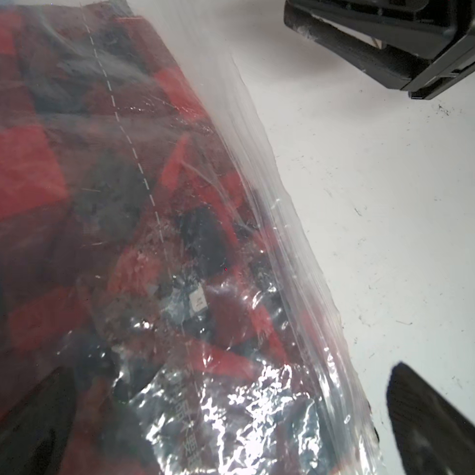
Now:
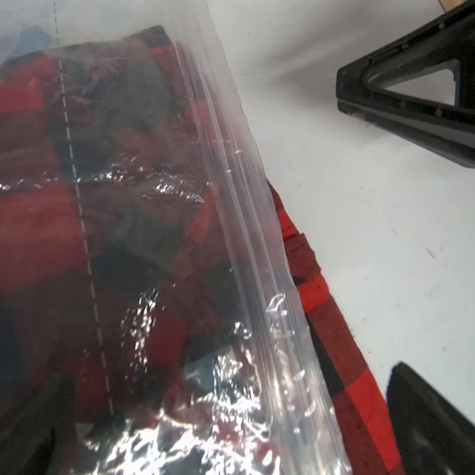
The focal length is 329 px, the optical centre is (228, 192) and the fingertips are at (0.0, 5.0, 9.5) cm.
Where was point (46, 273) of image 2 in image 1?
[29, 206]
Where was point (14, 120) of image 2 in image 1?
out of view
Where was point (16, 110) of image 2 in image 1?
out of view
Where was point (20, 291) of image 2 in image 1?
[2, 223]
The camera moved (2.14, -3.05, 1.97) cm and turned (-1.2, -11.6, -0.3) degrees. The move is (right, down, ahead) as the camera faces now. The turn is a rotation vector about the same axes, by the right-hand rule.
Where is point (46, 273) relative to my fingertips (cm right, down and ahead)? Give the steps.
In image 1: (29, 206)
Lens distortion: small
With the camera's turn undone = (29, 206) rotated by (1.2, 11.6, 0.3) degrees = (111, 197)
Parallax in y = 197 − 273 = -76 px
Pixels from centre = 197 − 192 = 5 px
Depth = (focal length × move down − pixels from centre × move ahead) ÷ parallax = (329 × (-3.05) − 5 × 1.97) ÷ (-76) = (-1003.45 − 9.85) ÷ (-76) = -1013.3 ÷ (-76) = 13.3 cm
Right of the camera ≈ -7.4 cm
Down from the camera ≈ 3.1 cm
Offset = (right, down, depth) − fingertips = (-7.4, 3.1, 13.3) − (0.0, 5.0, 9.5) = (-7.4, -1.9, 3.8) cm
If I closed now, would that point be between the fingertips? no
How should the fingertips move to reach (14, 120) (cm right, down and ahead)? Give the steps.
In image 1: out of view, so can't triangulate
Depth ≈ 14.9 cm
Right of the camera ≈ -9.7 cm
Down from the camera ≈ -3.0 cm
Offset = (right, down, depth) − fingertips = (-9.7, -3.0, 14.9) − (0.0, 5.0, 9.5) = (-9.7, -8.0, 5.4) cm
If I closed now, would that point be between the fingertips? no
